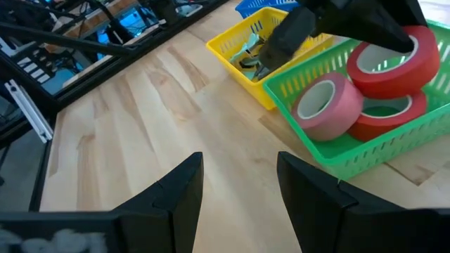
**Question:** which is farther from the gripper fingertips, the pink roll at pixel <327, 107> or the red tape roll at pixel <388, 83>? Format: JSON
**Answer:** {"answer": "red tape roll"}

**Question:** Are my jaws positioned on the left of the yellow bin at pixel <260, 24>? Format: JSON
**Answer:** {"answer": true}

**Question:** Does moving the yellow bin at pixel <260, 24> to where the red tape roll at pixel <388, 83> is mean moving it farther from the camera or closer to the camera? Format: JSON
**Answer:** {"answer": "closer"}

